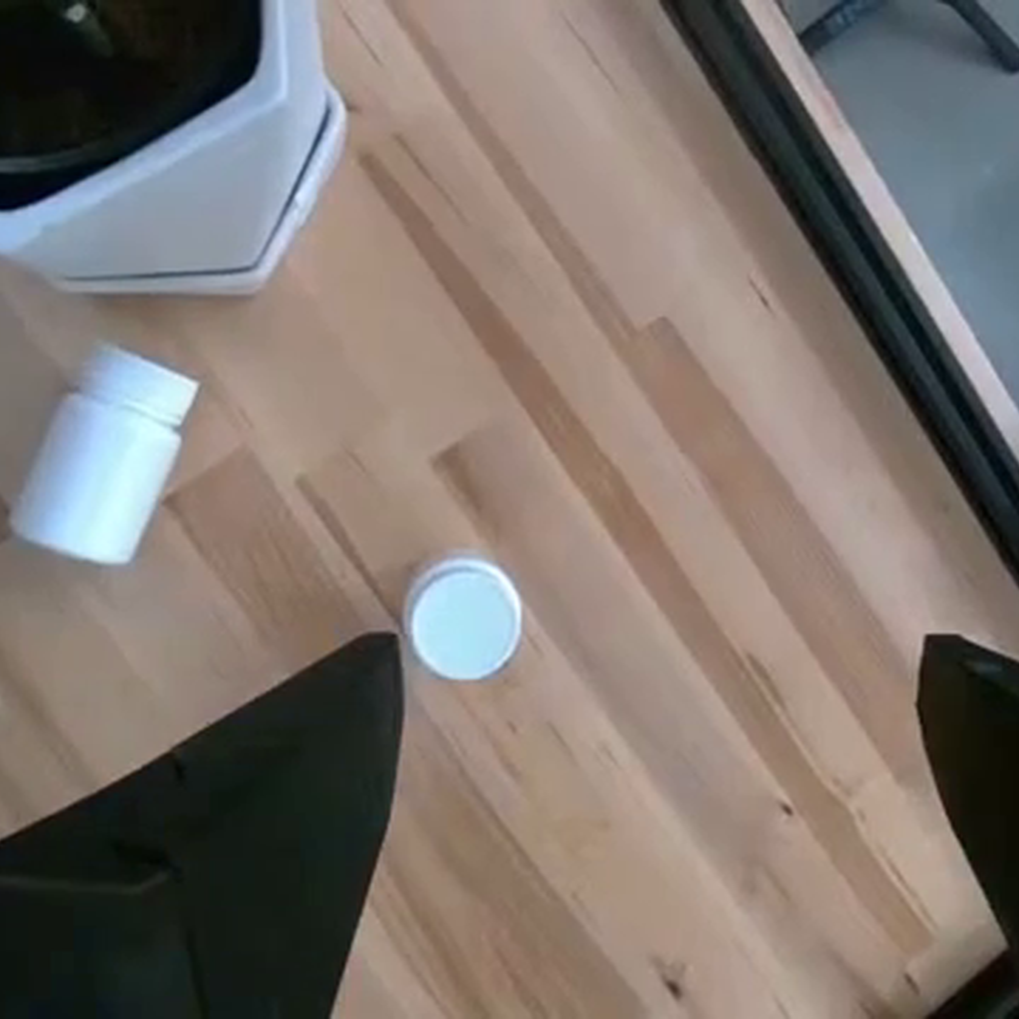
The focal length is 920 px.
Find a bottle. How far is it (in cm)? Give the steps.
Location: (465, 615)
Edges: (462, 556), (462, 680)
Span in pixels = 680 - 556 = 124 px
Actual span ≈ 4.0 cm
Depth = focal length · actual span / span in pixels = 920 · 4.0 / 124 = 29.7 cm
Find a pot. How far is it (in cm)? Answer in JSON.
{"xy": [205, 196], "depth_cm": 25.5}
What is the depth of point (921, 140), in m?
1.305
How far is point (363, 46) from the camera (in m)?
0.350
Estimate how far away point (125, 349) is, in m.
0.338
